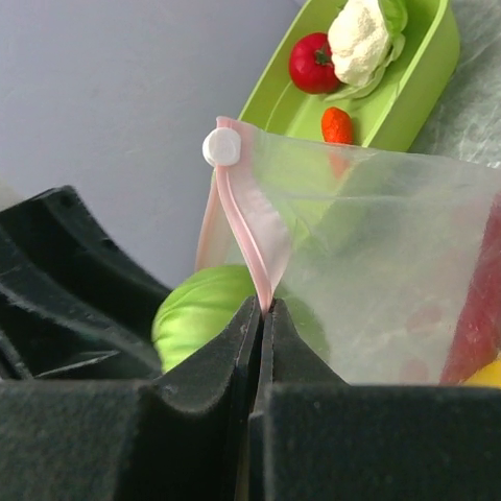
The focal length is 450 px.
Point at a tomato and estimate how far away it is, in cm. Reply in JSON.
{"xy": [312, 73], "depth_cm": 61.1}
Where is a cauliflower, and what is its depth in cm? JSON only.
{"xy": [358, 37], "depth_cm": 52.9}
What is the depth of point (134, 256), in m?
0.770
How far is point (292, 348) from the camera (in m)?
0.098
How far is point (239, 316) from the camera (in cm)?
12.2
